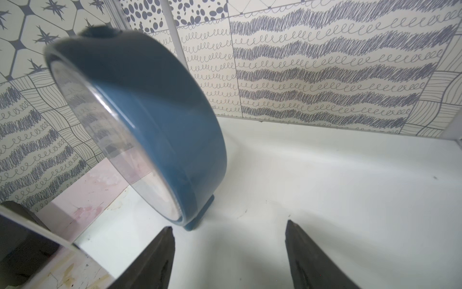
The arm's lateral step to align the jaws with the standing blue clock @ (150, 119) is 1.3 inches left.
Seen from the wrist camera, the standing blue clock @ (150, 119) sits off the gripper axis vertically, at 2.6 inches up.
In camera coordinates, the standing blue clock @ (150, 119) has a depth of 2.7 inches.
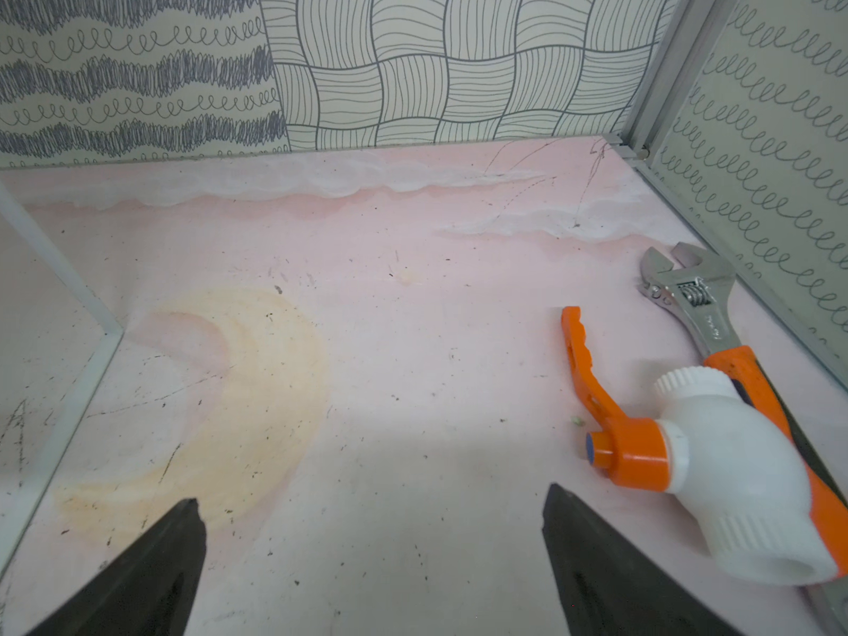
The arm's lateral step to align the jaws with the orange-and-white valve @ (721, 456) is 5.2 inches right.
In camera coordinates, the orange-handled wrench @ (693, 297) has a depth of 8.6 inches.
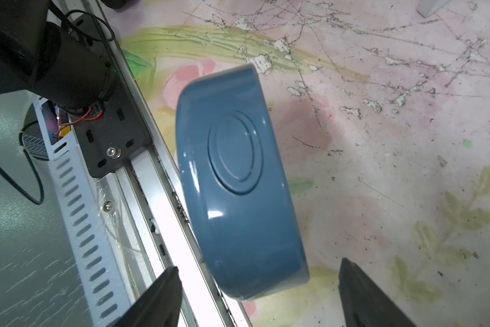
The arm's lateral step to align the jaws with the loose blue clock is 0.3 inches left.
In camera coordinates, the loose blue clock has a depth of 3.2 inches.
